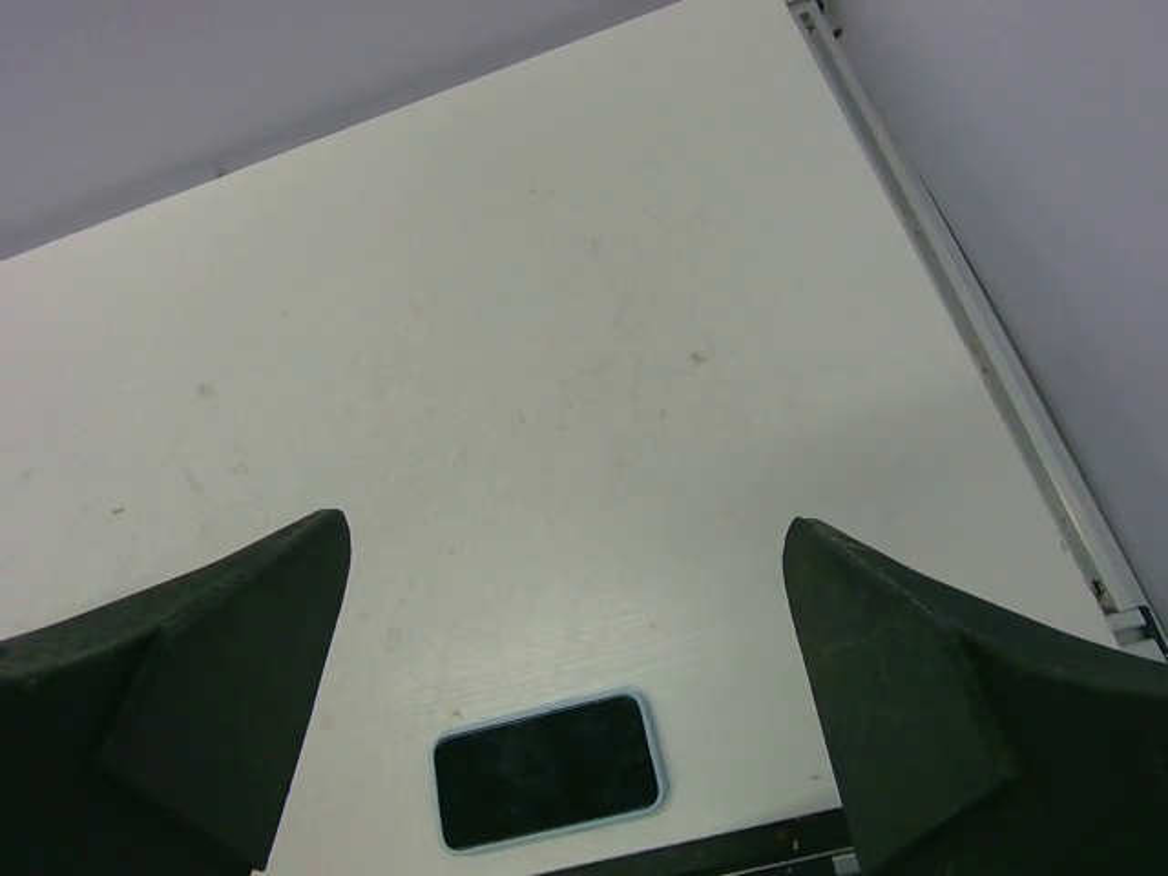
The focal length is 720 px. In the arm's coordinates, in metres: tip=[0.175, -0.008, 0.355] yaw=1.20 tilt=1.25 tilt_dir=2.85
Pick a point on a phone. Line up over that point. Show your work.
Phone: pixel (566, 767)
Going straight down, the gripper lands at: (706, 655)
Error right in the image ≈ -0.093 m
Error up in the image ≈ -0.069 m
Image right, in the arm's axes = (cos(yaw), sin(yaw)) = (cos(1.20), sin(1.20)) = (0.362, 0.932)
Image up, in the arm's axes = (-sin(yaw), cos(yaw)) = (-0.932, 0.362)
Move = error right × image right + error up × image up = -0.093 × (0.362, 0.932) + (-0.069) × (-0.932, 0.362) = (0.031, -0.112) m
Target = tip + move = (0.175, -0.008) + (0.031, -0.112) = (0.206, -0.120) m
Distance to move = √(0.031² + (-0.112)²) = 0.116 m
Lined up already (within 0.02 m)? 0.116 ≥ 0.02, so no
